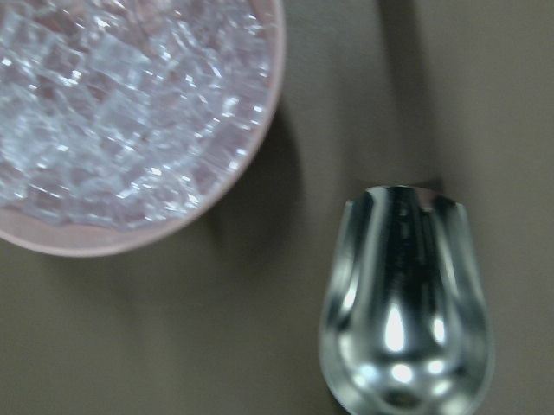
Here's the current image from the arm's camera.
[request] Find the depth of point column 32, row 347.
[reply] 0.317 m
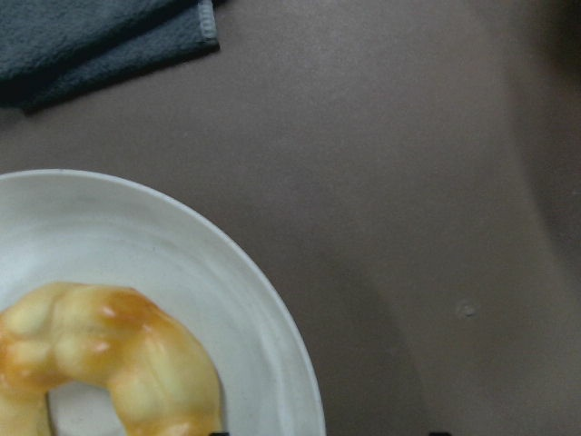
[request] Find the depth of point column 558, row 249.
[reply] 0.165 m
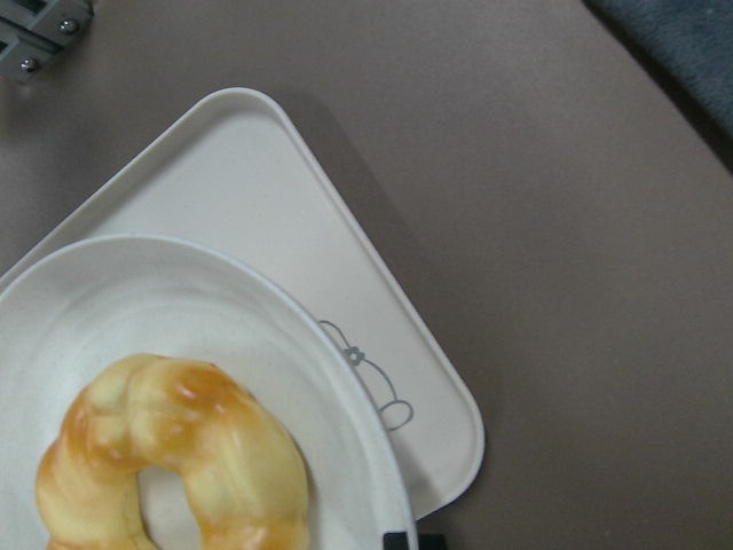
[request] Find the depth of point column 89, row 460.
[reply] 0.190 m
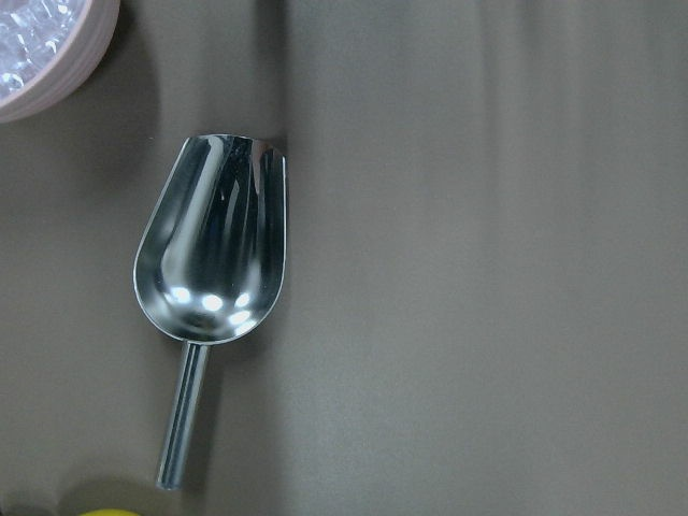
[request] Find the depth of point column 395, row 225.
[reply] 0.365 m
